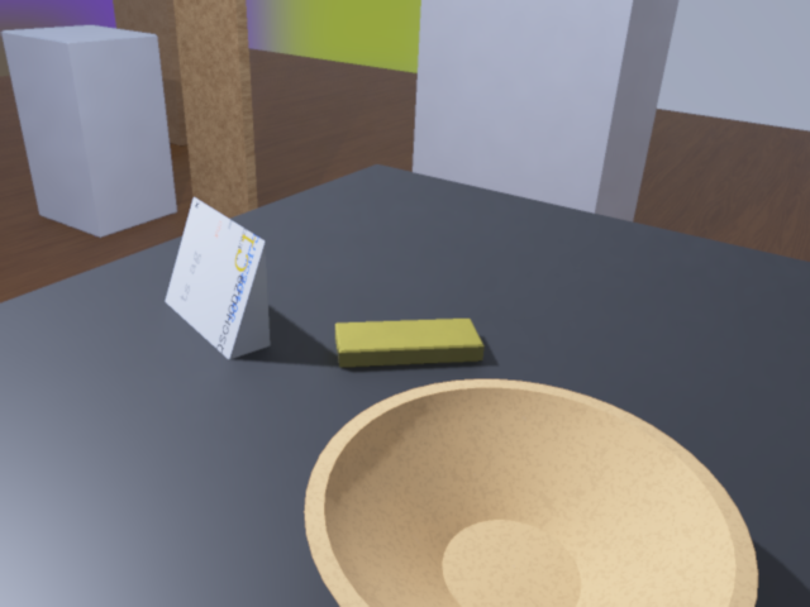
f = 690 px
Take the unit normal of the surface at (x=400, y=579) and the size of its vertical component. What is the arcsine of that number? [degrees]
53
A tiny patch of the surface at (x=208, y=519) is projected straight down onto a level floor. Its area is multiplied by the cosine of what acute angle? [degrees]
0
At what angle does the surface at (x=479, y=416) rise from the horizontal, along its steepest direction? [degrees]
42
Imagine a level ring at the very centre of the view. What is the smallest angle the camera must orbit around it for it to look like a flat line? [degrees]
27
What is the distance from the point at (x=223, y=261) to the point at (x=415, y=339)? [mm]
93
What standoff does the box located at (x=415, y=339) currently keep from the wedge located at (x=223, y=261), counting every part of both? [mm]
30
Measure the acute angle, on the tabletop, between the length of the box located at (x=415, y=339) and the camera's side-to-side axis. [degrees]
9
